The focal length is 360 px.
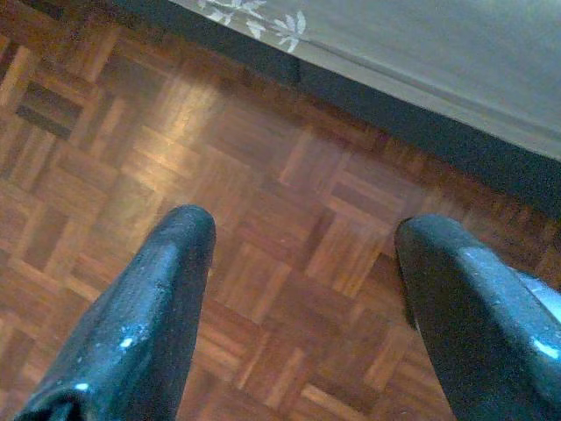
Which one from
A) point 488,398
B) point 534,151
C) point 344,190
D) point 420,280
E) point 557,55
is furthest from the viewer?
point 344,190

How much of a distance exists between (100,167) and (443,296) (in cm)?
73.8

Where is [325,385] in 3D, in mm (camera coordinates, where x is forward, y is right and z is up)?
(657, 80, -331)

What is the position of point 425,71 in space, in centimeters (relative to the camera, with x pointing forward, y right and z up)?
(34.5, 14.2, 13.7)

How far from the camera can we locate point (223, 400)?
2.223 ft

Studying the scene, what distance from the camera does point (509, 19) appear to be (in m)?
0.252

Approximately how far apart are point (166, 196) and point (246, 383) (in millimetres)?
392

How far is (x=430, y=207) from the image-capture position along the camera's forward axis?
2.066 feet

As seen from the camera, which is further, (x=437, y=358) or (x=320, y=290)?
(x=320, y=290)

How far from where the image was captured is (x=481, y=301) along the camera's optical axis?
63mm

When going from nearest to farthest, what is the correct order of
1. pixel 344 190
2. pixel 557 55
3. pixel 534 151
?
pixel 557 55, pixel 534 151, pixel 344 190

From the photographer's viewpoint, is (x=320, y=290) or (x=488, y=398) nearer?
(x=488, y=398)

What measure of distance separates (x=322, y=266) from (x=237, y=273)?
0.161 metres

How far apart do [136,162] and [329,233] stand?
39.6cm

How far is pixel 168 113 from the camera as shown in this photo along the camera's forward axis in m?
0.670

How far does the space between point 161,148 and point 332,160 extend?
1.073 feet

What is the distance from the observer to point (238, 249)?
26.19 inches

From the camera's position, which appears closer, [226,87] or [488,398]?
[488,398]

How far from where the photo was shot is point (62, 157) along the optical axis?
699 mm

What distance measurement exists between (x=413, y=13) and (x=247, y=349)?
0.601 metres

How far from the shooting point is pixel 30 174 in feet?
2.320

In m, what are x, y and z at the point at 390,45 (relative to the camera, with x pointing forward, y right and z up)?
(0.335, 0.104, 0.158)

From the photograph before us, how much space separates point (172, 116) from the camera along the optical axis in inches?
26.38
